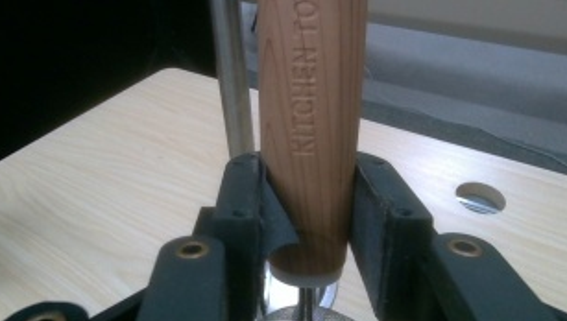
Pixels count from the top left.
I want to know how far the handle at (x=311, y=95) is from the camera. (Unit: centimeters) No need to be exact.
Approximately 9cm

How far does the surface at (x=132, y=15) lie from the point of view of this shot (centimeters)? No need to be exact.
Approximately 146cm

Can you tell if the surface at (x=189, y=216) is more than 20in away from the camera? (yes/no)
No

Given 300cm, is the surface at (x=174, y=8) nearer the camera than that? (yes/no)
Yes

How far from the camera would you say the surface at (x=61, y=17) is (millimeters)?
Approximately 1225mm

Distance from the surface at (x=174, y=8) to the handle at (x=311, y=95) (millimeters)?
Approximately 1629mm

